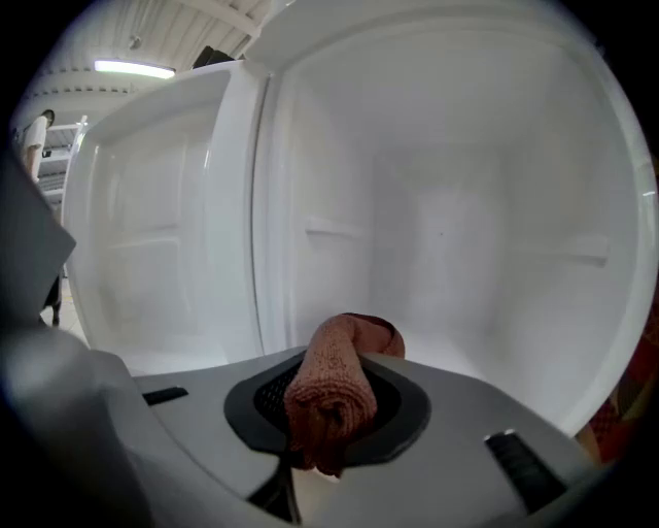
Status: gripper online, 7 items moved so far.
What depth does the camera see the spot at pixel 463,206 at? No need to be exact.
16 cm
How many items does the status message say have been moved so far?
The status message says 7 items have been moved so far.
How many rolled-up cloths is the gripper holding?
Just one
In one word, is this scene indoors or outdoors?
Indoors
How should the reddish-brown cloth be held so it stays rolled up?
Gently but firmly around the roll
